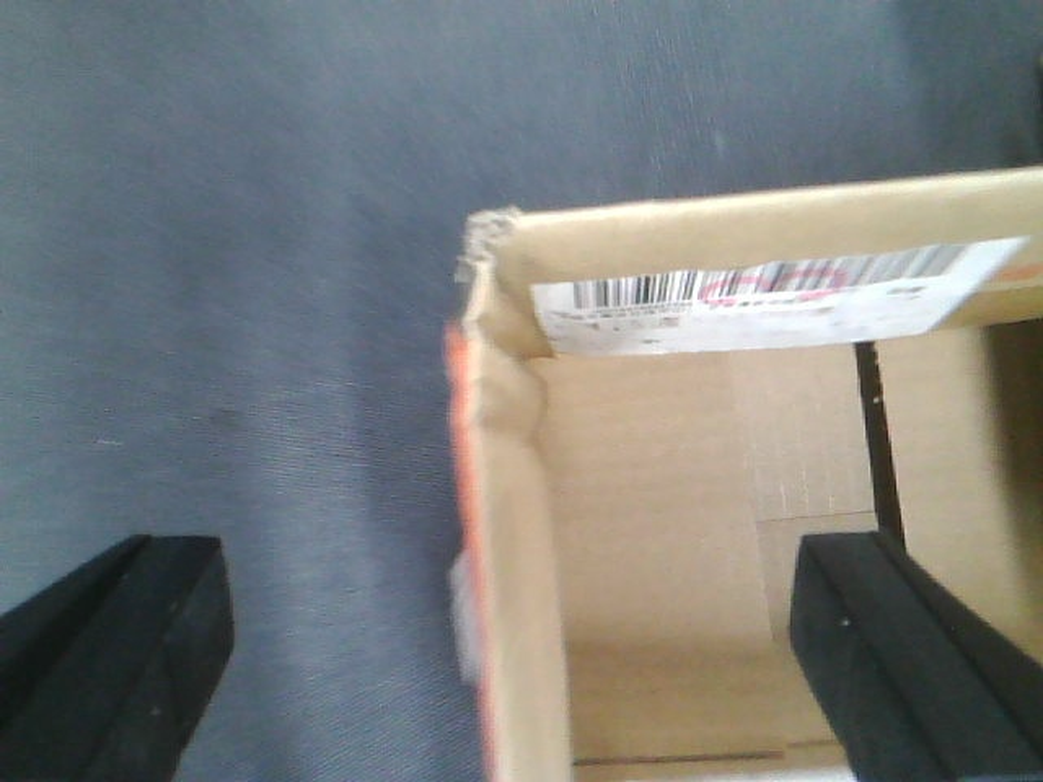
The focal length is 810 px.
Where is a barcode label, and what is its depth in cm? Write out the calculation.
Pixel: (766, 294)
Endpoints: (543, 329), (979, 285)
Apparent span = sqrt((979 - 543)^2 + (329 - 285)^2) = 438 px
Actual span: about 10.4 cm
Distance = focal length * actual span / apparent span = 810 * 10.4 / 438 = 19.2 cm
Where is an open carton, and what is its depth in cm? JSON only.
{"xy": [685, 491], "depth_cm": 30.4}
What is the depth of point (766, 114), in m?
0.300
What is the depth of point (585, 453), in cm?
30.2
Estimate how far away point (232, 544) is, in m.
0.303
